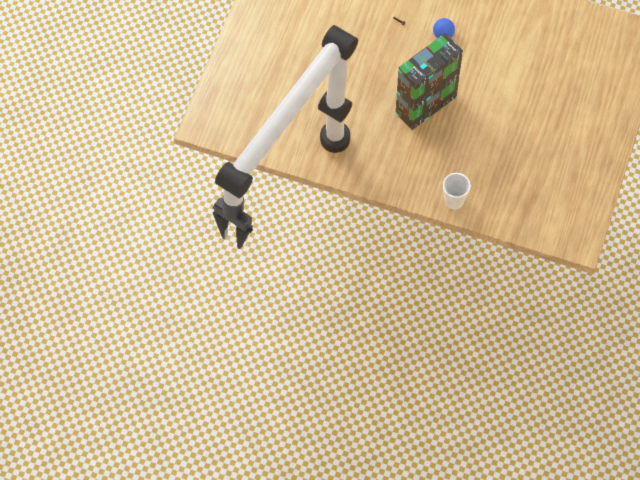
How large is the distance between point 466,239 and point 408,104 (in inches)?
41.88

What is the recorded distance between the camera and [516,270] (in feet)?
15.905

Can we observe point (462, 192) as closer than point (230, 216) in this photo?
No

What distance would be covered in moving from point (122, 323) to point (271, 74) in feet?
3.562

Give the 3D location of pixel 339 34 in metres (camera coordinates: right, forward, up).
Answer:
(0.043, 3.575, 0.453)

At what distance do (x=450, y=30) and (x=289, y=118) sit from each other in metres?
0.708

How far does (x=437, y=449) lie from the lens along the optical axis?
462.2 centimetres

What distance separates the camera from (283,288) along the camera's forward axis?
15.851ft

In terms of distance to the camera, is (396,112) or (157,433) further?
(157,433)

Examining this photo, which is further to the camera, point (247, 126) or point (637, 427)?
point (637, 427)

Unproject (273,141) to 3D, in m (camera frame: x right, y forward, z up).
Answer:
(-0.101, 3.514, 0.213)

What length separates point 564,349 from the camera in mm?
4743

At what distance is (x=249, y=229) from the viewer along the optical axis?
11.839 ft

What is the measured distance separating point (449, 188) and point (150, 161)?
1.399 m

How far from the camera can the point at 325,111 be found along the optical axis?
3.816 meters

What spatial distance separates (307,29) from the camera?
4117 millimetres

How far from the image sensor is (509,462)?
460.4 cm

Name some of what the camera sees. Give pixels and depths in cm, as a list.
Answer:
- ball (443,27): 405.2 cm
